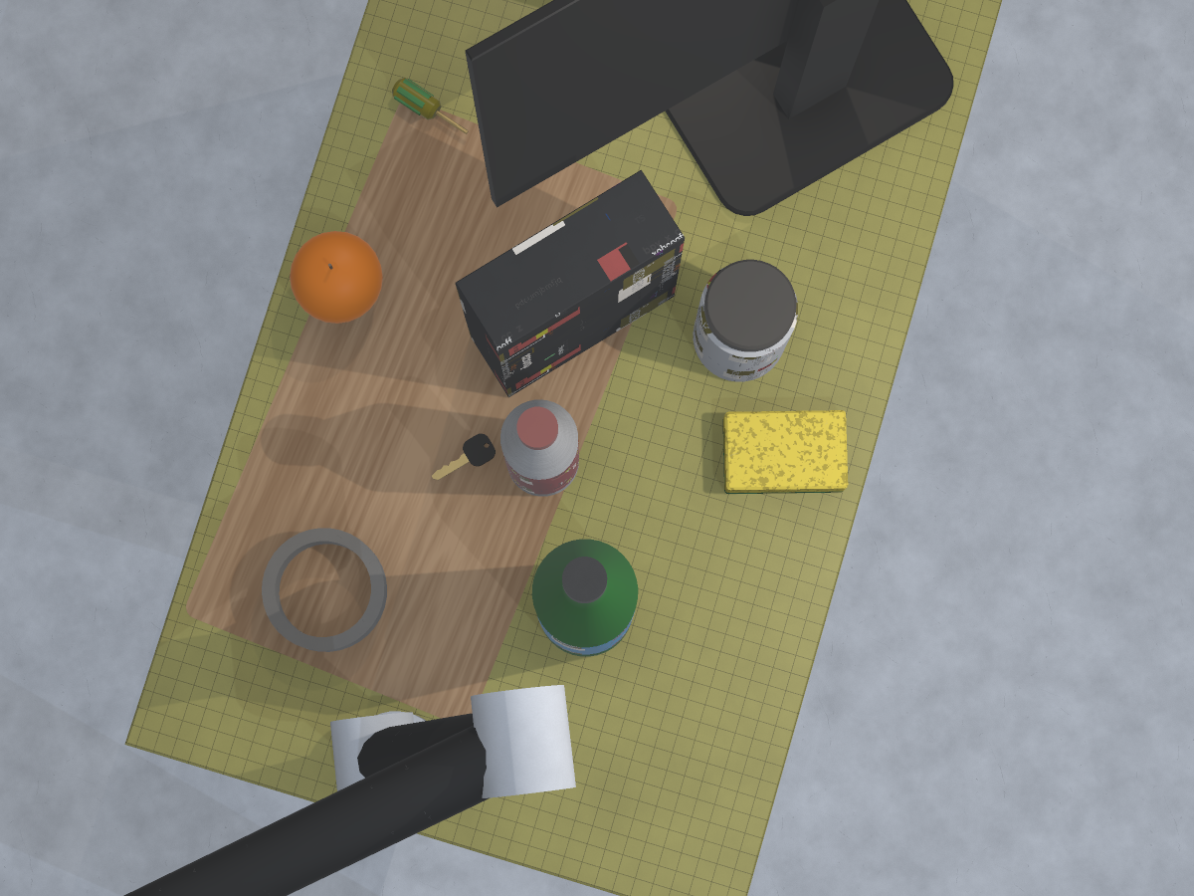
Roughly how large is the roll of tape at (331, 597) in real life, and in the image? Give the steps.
Actual size ≈ 9.8 cm
Edges: (280, 546), (367, 633)
Apparent size = sqrt((367 - 280)^2 + (633 - 546)^2) = 123 px
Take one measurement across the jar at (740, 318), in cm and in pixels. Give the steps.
Actual size ≈ 7.2 cm
Edges: (699, 305), (790, 335)
Apparent size = sqrt((790 - 699)^2 + (335 - 305)^2) = 96 px
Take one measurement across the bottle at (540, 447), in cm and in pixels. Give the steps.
Actual size ≈ 5.6 cm
Edges: (503, 450), (578, 445)
Apparent size = sqrt((578 - 503)^2 + (450 - 445)^2) = 75 px
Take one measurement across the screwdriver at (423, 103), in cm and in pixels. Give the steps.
Actual size ≈ 7.0 cm
Edges: (395, 85), (466, 132)
Apparent size = sqrt((466 - 395)^2 + (132 - 85)^2) = 85 px
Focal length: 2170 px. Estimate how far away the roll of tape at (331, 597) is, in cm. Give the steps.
Distance from the camera = focal length * actual size / apparent size = 2170 * 9.8 / 123 = 172.9 cm
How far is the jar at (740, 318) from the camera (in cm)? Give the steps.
Distance from the camera = focal length * actual size / apparent size = 2170 * 7.2 / 96 = 162.8 cm
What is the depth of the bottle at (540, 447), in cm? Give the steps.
Distance from the camera = focal length * actual size / apparent size = 2170 * 5.6 / 75 = 162.0 cm
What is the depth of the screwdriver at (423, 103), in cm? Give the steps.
Distance from the camera = focal length * actual size / apparent size = 2170 * 7.0 / 85 = 178.7 cm
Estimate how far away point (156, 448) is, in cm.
264.3
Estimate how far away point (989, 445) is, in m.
2.647
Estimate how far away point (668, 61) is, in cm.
152.6
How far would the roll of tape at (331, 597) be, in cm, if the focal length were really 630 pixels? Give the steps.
Distance from the camera = focal length * actual size / apparent size = 630 * 9.8 / 123 = 50.2 cm
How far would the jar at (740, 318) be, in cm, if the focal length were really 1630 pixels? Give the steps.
Distance from the camera = focal length * actual size / apparent size = 1630 * 7.2 / 96 = 122.2 cm
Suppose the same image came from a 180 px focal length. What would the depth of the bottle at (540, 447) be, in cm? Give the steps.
Distance from the camera = focal length * actual size / apparent size = 180 * 5.6 / 75 = 13.4 cm
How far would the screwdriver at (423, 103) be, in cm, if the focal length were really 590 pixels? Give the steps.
Distance from the camera = focal length * actual size / apparent size = 590 * 7.0 / 85 = 48.6 cm
